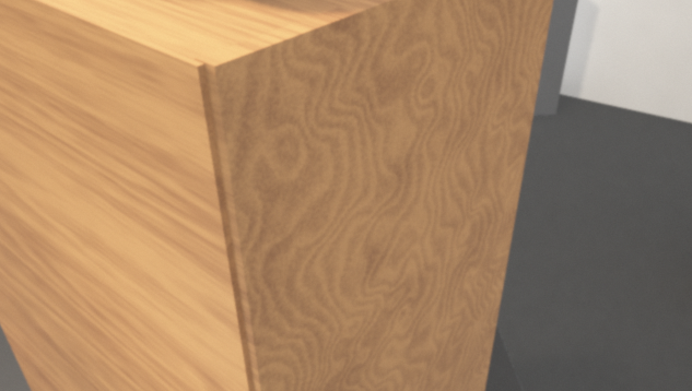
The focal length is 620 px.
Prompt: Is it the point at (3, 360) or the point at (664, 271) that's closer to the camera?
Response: point at (3, 360)

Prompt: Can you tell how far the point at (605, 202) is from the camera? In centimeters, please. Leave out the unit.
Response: 250.9

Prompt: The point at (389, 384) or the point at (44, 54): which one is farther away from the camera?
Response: point at (389, 384)

